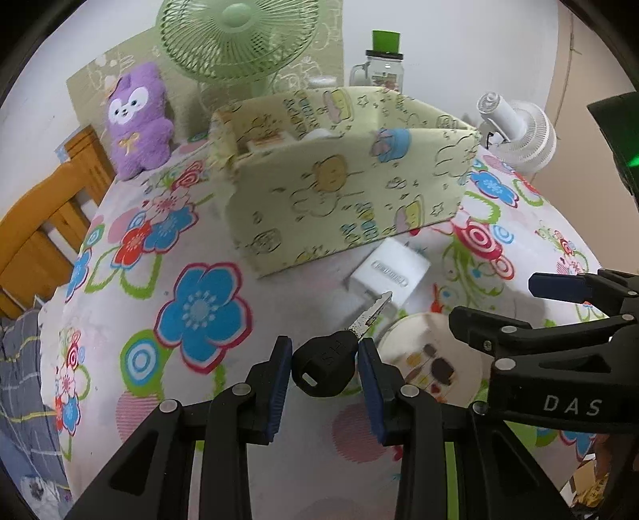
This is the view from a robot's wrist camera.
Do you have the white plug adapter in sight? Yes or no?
yes
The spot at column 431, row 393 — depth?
4.9in
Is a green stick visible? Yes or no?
no
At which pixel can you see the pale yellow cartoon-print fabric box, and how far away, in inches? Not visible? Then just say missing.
column 343, row 183, 5.3in
